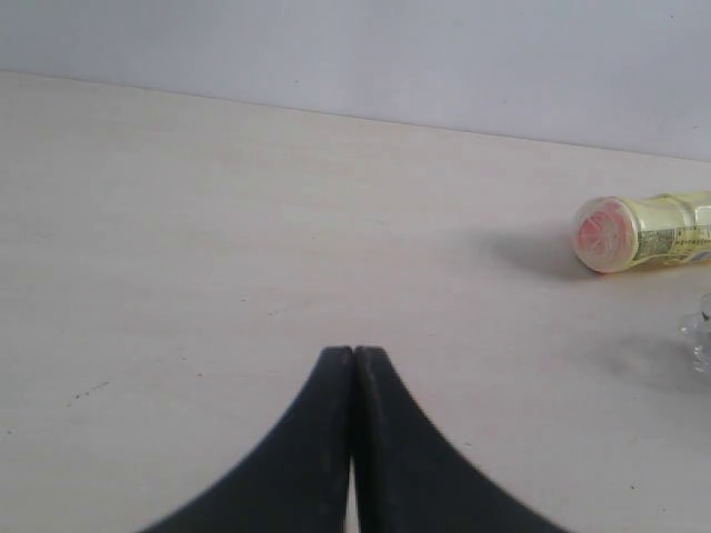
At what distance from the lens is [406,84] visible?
645 mm

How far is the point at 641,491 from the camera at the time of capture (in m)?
0.30

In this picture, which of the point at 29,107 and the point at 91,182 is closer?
the point at 91,182

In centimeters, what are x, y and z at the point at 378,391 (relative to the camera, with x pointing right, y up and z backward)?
(0.4, -2.6, -9.5)

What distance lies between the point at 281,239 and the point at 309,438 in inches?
14.58

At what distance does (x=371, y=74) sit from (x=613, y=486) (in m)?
0.48

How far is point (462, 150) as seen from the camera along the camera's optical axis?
0.63 m

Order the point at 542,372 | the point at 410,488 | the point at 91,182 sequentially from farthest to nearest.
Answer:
the point at 91,182 > the point at 542,372 > the point at 410,488

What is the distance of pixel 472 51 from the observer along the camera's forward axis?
622 mm

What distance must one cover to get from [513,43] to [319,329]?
0.43 metres

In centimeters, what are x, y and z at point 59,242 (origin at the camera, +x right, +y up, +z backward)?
(-21.6, -0.1, -40.6)

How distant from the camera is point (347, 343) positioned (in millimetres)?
362

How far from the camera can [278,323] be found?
0.37 meters

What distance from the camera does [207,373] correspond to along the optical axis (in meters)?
0.33

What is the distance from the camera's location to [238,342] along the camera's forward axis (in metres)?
0.35

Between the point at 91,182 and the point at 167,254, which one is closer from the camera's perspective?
the point at 167,254

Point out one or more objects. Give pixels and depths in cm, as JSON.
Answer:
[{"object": "yellow bottle", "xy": [644, 232], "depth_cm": 43.3}]

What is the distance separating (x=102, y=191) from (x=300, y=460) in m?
0.45
